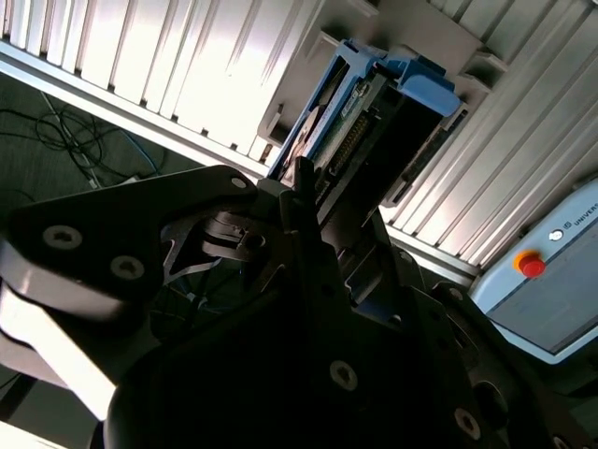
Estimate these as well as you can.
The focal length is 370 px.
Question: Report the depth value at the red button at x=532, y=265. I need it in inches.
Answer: I'd say 19.2 inches.

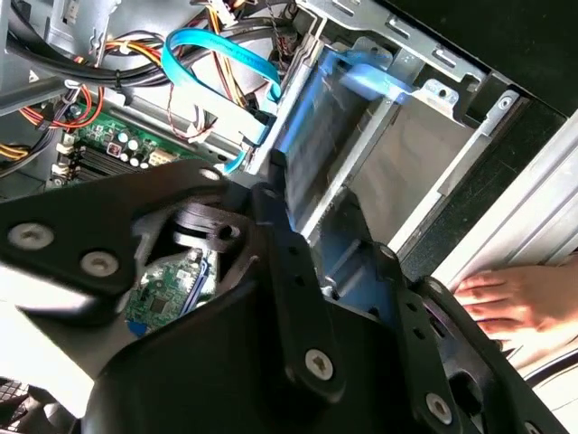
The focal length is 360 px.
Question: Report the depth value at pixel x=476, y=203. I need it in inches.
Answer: I'd say 6.4 inches.

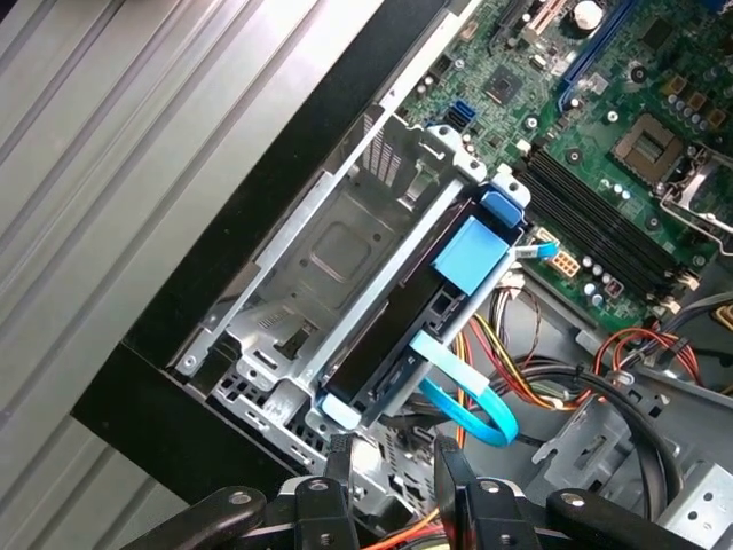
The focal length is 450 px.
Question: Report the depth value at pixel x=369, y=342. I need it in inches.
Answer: I'd say 7.4 inches.

